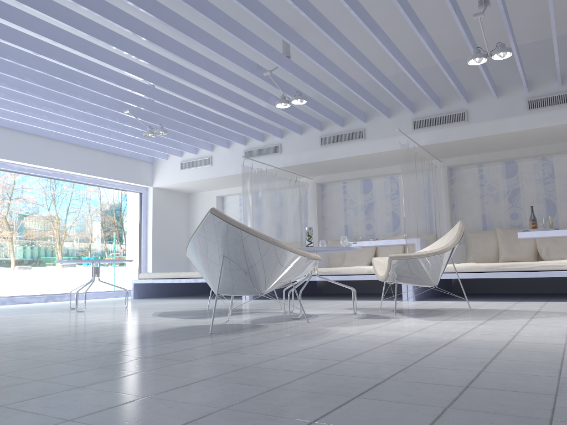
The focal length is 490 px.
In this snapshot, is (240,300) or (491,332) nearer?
(491,332)

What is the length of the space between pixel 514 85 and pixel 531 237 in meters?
1.91

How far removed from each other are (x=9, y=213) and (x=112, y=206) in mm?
2222

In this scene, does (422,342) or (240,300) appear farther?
(240,300)

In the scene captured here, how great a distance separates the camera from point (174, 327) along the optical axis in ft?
10.7

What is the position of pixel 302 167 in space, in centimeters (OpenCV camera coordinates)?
(30, -71, 779)

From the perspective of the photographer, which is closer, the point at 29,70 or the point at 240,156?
the point at 29,70

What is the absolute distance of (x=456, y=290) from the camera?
7.14 metres

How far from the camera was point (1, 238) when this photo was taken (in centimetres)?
843

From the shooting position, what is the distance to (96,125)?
6.84 metres

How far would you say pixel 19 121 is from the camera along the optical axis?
662cm

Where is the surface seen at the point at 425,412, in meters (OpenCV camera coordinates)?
(0.34, 0.48, 1.19)

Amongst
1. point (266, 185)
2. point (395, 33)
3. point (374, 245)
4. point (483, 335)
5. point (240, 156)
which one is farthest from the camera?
point (240, 156)

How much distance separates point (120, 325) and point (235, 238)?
1.19 m

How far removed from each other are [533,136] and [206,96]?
13.7 feet

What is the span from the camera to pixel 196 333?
2.93m

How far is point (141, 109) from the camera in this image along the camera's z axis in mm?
6644

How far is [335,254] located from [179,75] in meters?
4.04

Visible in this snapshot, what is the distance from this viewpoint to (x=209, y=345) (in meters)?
2.43

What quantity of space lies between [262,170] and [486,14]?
138 inches

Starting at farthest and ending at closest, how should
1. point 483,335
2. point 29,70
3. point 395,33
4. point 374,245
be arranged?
point 374,245 > point 395,33 > point 29,70 > point 483,335

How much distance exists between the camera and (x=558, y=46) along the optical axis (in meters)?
5.85

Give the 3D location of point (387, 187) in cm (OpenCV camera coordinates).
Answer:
(170, -41, 804)
